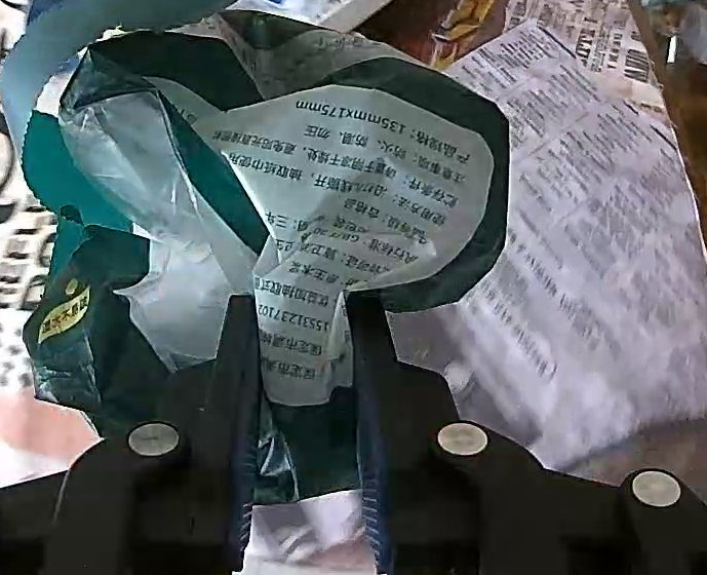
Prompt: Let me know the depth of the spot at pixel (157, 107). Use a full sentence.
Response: In this image, the depth of the spot at pixel (157, 107) is roughly 105 mm.

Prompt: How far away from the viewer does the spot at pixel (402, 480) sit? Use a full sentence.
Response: The depth at the spot at pixel (402, 480) is 79 mm.

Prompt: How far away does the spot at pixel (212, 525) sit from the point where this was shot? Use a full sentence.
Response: The spot at pixel (212, 525) appears at a camera distance of 71 mm.

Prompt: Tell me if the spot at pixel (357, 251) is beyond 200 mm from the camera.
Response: No.

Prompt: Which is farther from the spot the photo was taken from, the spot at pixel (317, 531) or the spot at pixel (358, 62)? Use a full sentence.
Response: Out of the spot at pixel (317, 531) and the spot at pixel (358, 62), the one further from the camera is the spot at pixel (317, 531).

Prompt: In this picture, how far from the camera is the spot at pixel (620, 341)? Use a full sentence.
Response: Along the camera's viewing axis, the spot at pixel (620, 341) is 293 mm out.

